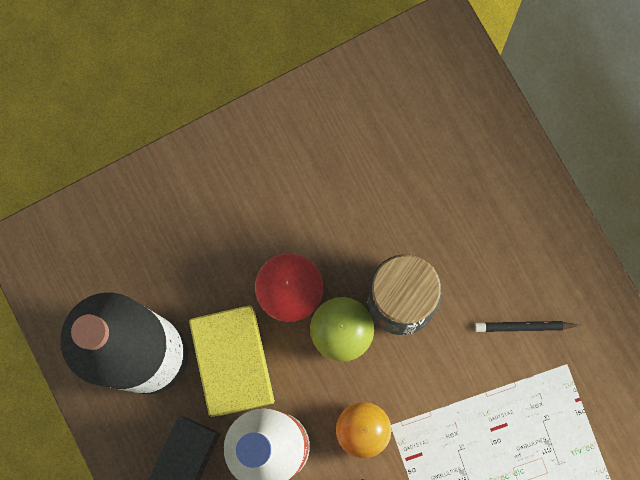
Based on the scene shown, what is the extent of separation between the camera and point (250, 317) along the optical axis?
4.234 feet

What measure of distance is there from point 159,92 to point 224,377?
2.824 ft

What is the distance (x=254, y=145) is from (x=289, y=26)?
721mm

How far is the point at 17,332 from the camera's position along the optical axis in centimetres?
195.7

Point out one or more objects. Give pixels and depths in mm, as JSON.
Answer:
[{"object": "bottle", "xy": [266, 446], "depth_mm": 1007}]

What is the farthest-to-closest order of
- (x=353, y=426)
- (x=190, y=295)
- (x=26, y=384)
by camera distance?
(x=26, y=384)
(x=190, y=295)
(x=353, y=426)

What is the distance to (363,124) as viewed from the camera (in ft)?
4.468

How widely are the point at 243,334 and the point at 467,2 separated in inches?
18.68

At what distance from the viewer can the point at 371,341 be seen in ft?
4.208

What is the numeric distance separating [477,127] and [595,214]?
52.8cm

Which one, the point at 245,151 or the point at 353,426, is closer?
the point at 353,426

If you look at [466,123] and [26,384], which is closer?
[466,123]

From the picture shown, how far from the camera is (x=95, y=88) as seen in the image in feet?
6.639

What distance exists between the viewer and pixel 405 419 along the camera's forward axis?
1305mm

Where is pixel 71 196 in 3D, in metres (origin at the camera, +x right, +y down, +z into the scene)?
(-0.289, -0.051, 1.357)

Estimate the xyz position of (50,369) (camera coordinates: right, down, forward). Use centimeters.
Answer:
(-30.6, 14.7, 132.5)

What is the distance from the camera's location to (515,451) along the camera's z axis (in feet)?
4.250

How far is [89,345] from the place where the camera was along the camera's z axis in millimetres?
1016
